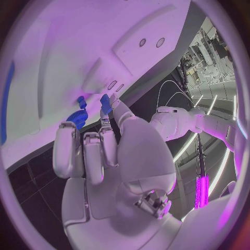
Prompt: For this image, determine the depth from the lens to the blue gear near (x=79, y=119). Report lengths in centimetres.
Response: 15 cm

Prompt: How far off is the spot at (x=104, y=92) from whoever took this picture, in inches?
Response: 6 in

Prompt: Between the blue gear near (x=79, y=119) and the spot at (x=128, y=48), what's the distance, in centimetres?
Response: 16 cm

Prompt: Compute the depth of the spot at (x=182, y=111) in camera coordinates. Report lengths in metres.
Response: 0.22 m

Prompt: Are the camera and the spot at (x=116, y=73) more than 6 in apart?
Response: no

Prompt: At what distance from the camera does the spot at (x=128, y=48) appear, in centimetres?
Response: 8 cm

